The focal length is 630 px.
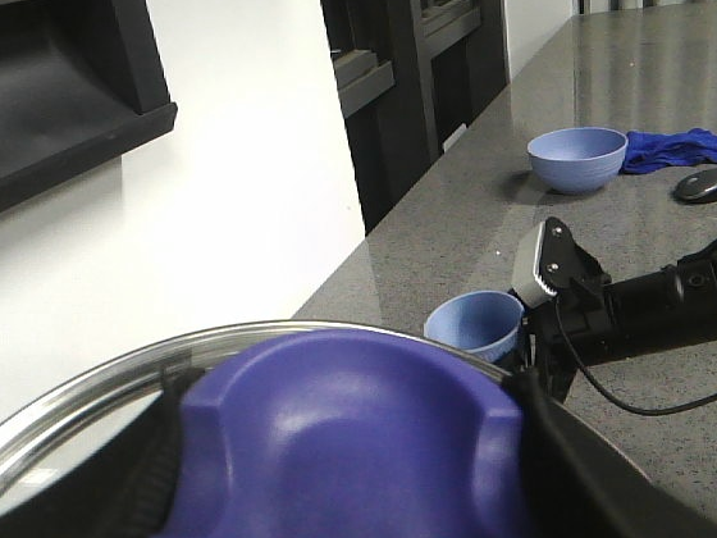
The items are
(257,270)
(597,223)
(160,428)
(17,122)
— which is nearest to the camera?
(160,428)

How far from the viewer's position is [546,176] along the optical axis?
933 millimetres

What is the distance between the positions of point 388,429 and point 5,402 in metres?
0.479

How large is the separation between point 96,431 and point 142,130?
0.338 metres

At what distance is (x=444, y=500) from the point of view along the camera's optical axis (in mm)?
91

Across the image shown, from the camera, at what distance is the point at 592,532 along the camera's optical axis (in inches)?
2.87

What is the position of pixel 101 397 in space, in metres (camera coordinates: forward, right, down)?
(0.200, -0.080, 0.040)

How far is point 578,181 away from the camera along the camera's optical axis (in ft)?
2.978

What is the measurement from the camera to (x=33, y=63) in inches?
17.53

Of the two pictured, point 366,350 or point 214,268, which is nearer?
point 366,350

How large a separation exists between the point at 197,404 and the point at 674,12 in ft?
7.390

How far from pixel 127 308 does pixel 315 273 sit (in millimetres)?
309

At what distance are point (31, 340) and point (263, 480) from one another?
474 mm

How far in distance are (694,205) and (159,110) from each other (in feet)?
2.329

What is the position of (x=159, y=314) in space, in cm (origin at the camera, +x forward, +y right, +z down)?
(60.8, -19.1, 4.3)

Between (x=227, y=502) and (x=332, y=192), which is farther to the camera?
(x=332, y=192)

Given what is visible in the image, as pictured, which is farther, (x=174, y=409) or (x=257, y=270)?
(x=257, y=270)

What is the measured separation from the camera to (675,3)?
204.0cm

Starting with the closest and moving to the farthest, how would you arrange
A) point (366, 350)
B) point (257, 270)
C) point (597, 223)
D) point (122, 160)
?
point (366, 350) < point (122, 160) < point (257, 270) < point (597, 223)

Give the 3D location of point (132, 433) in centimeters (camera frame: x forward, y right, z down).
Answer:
(8.3, -2.9, 2.1)

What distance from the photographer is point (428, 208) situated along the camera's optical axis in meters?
1.000

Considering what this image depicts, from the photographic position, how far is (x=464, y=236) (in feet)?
2.942

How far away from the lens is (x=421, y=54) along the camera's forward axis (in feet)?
5.348
